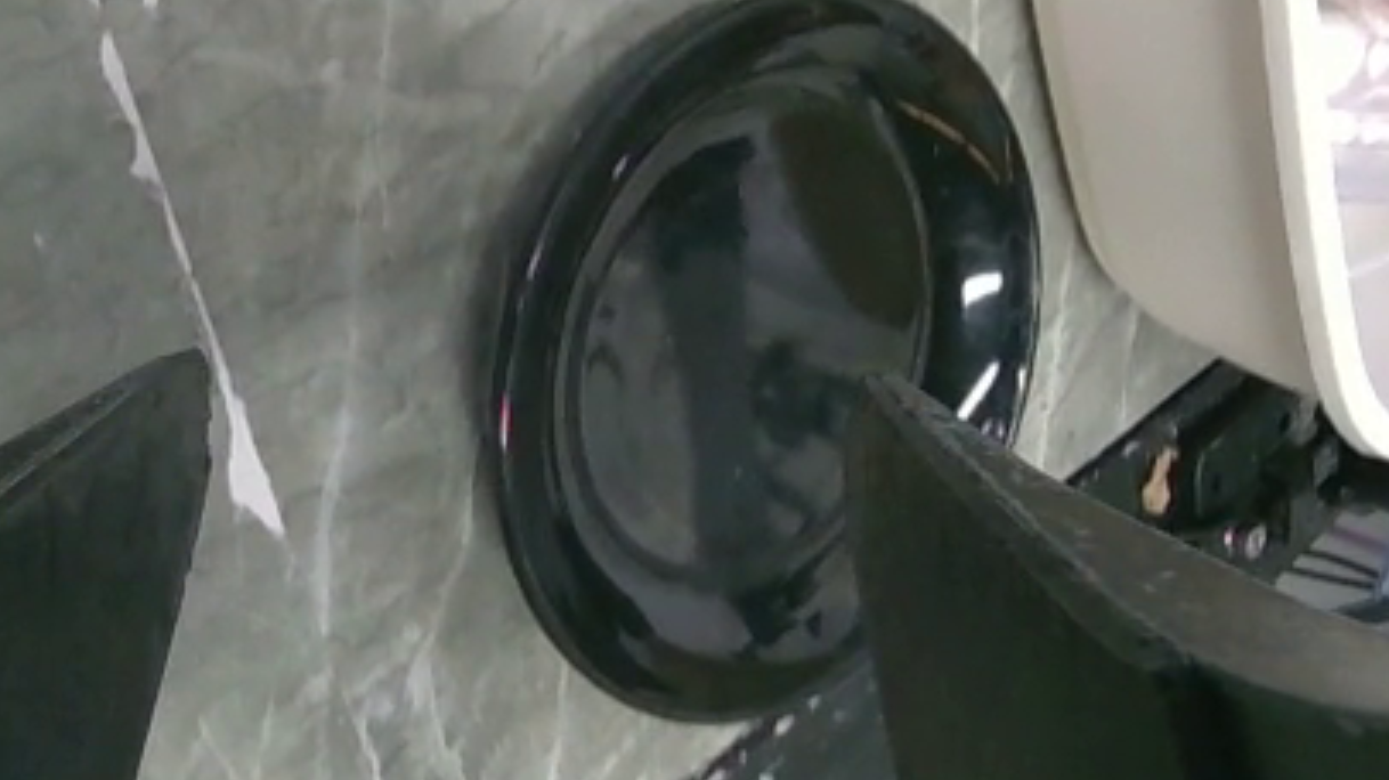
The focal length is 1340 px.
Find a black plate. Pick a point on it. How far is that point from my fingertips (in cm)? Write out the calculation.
Where the fingertips would meet: pixel (523, 394), depth ≈ 14.9 cm
Black plate: pixel (781, 217), depth ≈ 27.0 cm
Forward = object depth - fingertip depth = 27.0 - 14.9 = 12.1 cm
Right of the fingertips ≈ 4.7 cm
Down from the fingertips ≈ -2.1 cm
Distance = √(forward² + right² + down²) = √(12.1² + 4.7² + (-2.1)²) = 13.1 cm
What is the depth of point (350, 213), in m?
0.22
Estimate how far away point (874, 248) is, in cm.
28.7
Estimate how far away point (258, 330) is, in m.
0.22
